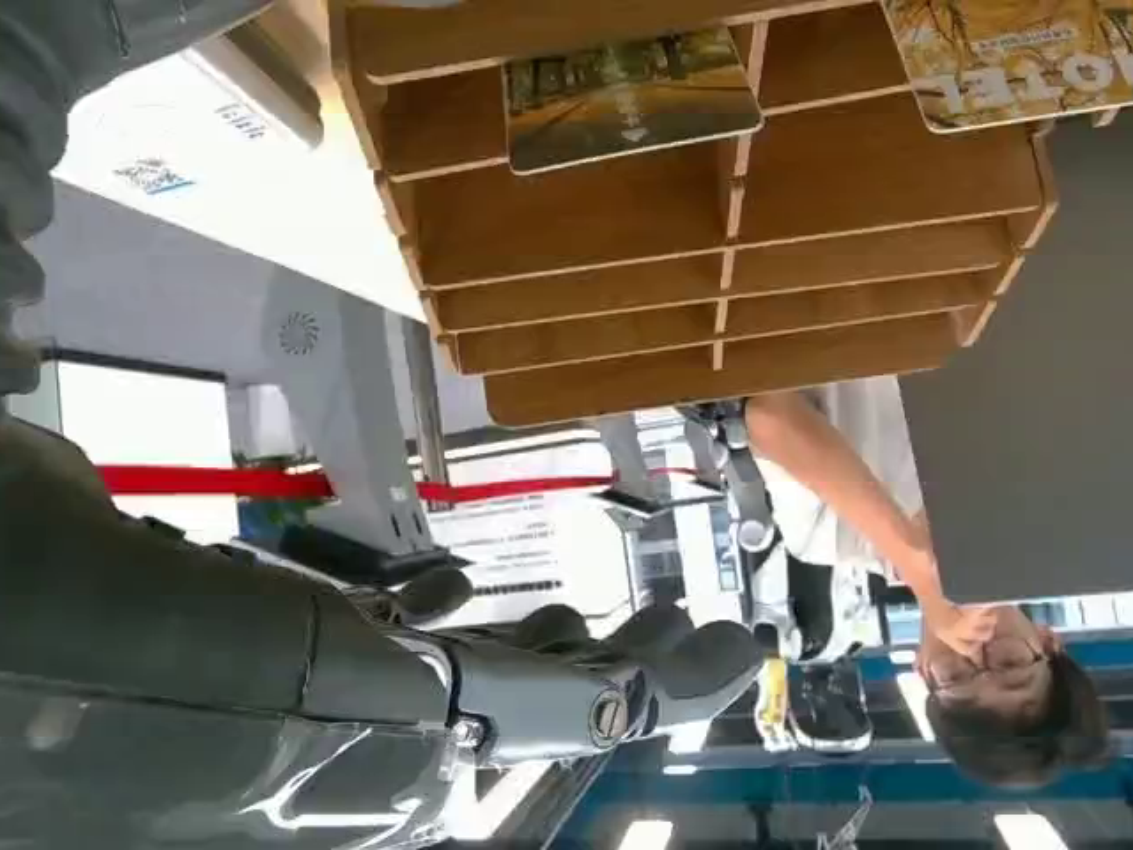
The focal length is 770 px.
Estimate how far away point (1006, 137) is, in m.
0.241
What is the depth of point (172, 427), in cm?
344.1
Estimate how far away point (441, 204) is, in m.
0.251
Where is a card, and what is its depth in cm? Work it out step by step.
Position in the image: (616, 98)
Edges: (506, 119), (745, 78)
Size in the image = sqrt((745 - 506)^2 + (119 - 78)^2) = 242 px
Real size ≈ 5.3 cm
Distance from the camera = focal length * real size / size in the image = 770 * 5.3 / 242 = 16.9 cm
